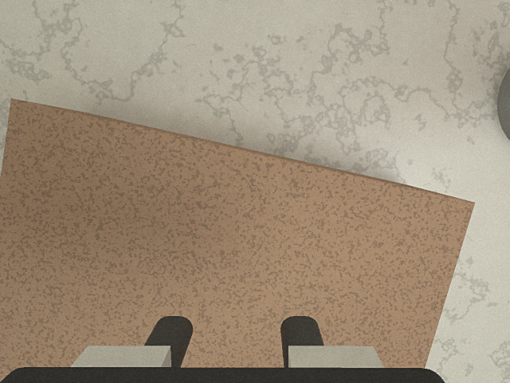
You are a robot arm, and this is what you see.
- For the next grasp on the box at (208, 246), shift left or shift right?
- Left
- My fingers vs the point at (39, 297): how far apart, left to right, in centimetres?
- Left 11 cm
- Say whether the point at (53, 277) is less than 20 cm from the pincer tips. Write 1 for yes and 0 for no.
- 1
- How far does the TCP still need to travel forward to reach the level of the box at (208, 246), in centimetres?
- 7 cm
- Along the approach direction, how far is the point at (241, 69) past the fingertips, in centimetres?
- 16 cm
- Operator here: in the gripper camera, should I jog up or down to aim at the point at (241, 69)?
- Up
